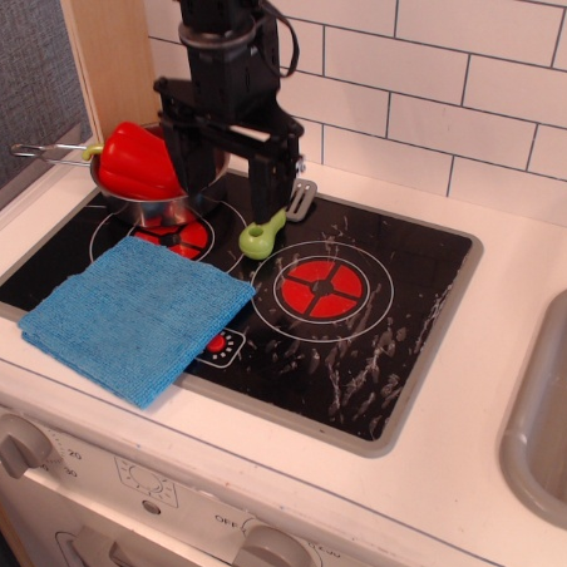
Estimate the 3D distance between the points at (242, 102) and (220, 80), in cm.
1.9
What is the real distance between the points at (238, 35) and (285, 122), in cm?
5.1
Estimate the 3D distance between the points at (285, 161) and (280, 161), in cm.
0.4
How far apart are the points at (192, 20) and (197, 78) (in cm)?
3.4
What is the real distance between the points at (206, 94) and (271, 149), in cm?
4.6
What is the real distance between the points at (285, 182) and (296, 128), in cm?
4.8
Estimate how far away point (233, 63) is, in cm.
39.4
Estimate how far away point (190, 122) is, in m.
0.45
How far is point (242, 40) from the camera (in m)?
0.38
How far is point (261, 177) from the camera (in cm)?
42.2
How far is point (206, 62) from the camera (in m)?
0.40
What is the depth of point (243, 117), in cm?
41.7
